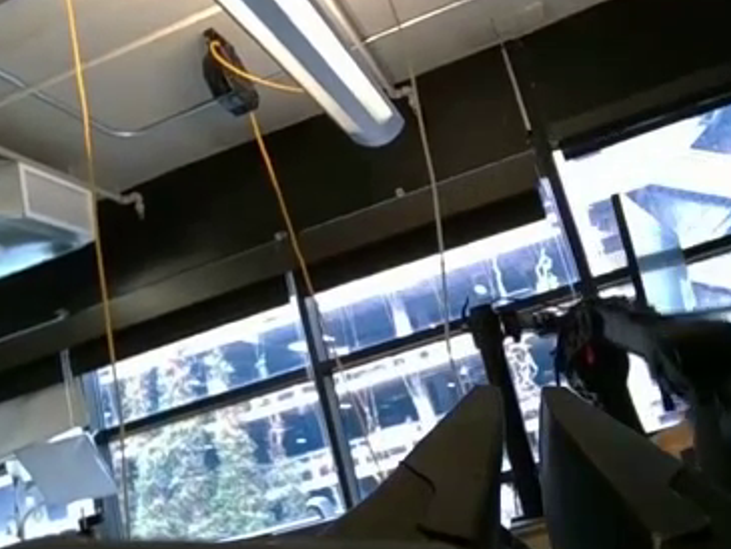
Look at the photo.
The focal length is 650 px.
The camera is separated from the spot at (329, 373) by 11.3 feet.
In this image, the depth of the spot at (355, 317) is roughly 11.3 feet.
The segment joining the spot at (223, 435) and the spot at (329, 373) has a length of 2.2 feet.
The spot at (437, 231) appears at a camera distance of 10.9 feet.
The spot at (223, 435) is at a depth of 11.6 feet.
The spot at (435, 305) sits 10.9 feet from the camera.
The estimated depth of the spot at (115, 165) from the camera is 11.9 feet.
